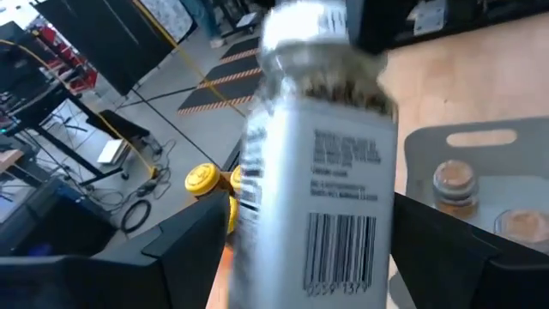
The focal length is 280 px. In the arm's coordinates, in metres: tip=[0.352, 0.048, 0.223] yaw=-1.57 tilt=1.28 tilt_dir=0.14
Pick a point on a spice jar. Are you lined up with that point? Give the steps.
Spice jar: pixel (455, 180)
Where the gripper would land, going straight down: (302, 205)
Offset right in the image ≈ 0.103 m
Offset up in the image ≈ 0.116 m
Image right, in the arm's axes = (cos(yaw), sin(yaw)) = (cos(-1.57), sin(-1.57)) = (0.001, -1.000)
Image up, in the arm's axes = (-sin(yaw), cos(yaw)) = (1.000, 0.001)
Move = offset right · image right + offset up · image up = 0.103 · (0.001, -1.000) + 0.116 · (1.000, 0.001) = (0.116, -0.103) m
New position = tip + move = (0.352, 0.048) + (0.116, -0.103) = (0.468, -0.055) m
Length of the move = √(0.116² + (-0.103)²) = 0.155 m
Lined up (within 0.02 m)? 0.155 ≥ 0.02, so no
